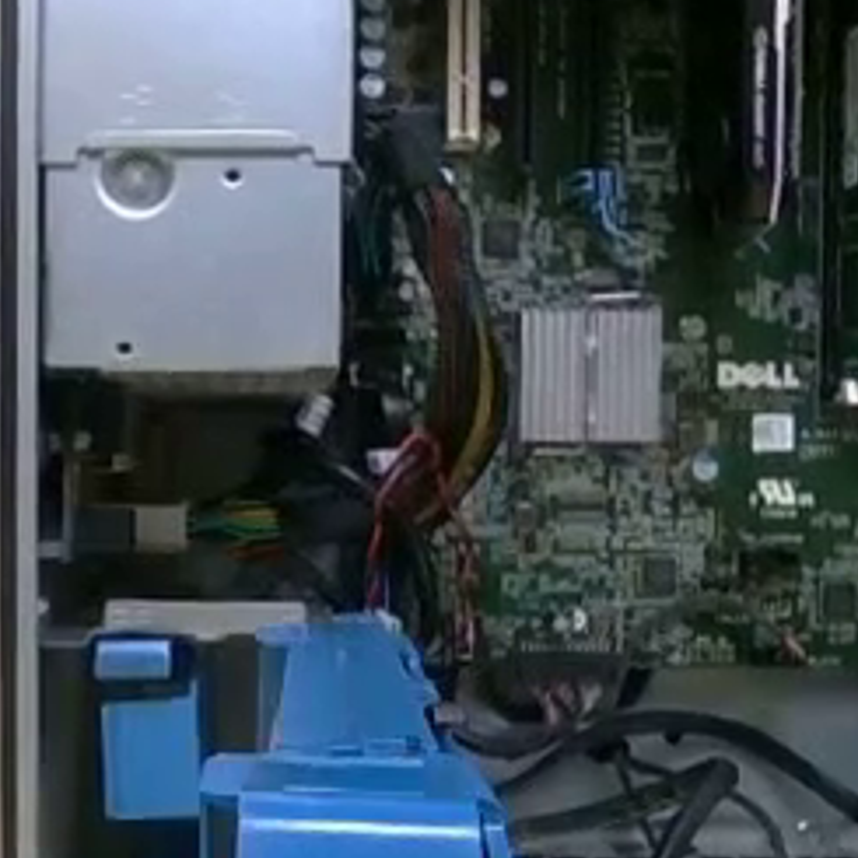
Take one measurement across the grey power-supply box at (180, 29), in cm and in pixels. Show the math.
True size ≈ 6.5 cm
Edge pixels: (39, 28), (351, 32)
Apparent size = √((351 − 39)² + (32 − 28)²) = 312 px
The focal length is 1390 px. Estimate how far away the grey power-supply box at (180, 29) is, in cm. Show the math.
Depth = focal length × true size / apparent size = 1390 × 6.5 / 312 = 29.0 cm
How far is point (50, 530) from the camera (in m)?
0.314
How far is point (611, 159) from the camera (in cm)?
43.1
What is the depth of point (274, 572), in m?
0.385
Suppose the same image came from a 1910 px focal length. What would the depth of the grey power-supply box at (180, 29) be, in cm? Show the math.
Depth = focal length × true size / apparent size = 1910 × 6.5 / 312 = 39.8 cm
